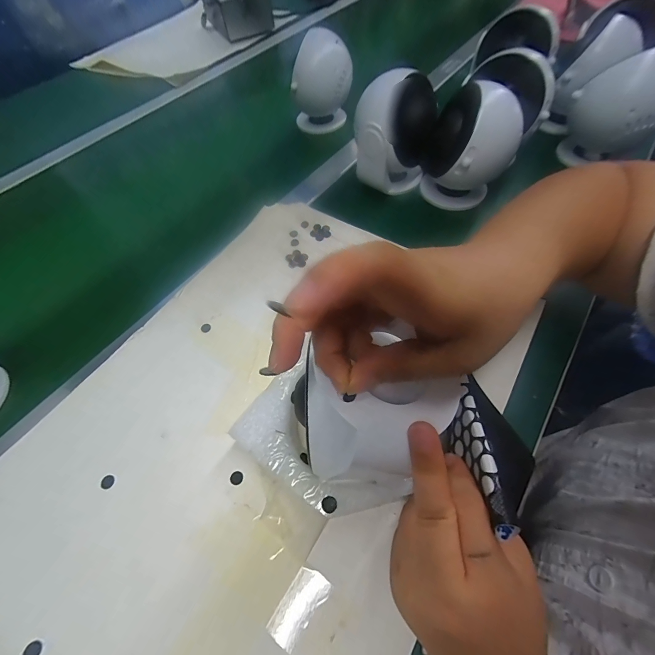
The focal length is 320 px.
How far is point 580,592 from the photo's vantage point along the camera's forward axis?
0.191 meters

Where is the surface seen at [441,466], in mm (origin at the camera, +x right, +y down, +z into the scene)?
(54, 66, 153)

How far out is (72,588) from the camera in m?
0.232

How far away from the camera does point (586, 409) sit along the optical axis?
60.2 cm

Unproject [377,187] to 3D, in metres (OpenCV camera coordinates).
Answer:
(0.068, -0.193, 0.442)

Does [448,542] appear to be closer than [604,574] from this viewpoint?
Yes

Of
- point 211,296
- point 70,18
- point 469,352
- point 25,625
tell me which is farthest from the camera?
point 70,18

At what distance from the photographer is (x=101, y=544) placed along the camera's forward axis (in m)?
0.247

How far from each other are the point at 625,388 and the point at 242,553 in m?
0.628

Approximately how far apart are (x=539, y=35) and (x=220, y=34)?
83.0 cm

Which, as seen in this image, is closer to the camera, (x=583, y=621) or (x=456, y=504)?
(x=456, y=504)

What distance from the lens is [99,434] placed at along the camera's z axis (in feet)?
0.945

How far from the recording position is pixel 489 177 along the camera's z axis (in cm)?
38.5

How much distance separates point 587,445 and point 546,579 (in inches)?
3.82

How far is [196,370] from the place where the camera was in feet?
1.051

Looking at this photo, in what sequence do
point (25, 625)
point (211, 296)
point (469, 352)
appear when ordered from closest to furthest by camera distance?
point (469, 352), point (25, 625), point (211, 296)

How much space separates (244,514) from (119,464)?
120 mm

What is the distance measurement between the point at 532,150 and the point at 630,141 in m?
0.111

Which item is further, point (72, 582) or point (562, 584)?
point (72, 582)

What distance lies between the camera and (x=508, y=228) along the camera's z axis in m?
0.216

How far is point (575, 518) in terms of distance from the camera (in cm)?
21.4

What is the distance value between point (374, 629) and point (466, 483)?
12.9 cm

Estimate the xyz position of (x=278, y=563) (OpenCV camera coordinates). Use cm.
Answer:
(-3.6, 17.0, 23.2)
